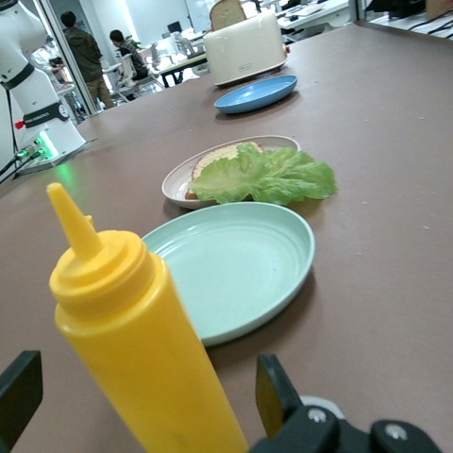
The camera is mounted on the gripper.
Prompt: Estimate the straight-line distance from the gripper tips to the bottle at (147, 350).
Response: About 3.7 centimeters

